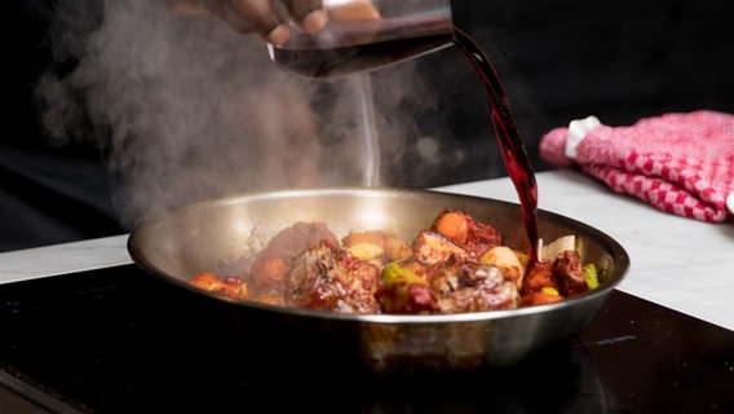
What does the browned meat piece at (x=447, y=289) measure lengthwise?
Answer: 7.4 cm
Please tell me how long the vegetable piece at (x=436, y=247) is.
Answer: 3.6 cm
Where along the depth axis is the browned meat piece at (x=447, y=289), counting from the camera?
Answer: 78.4 cm
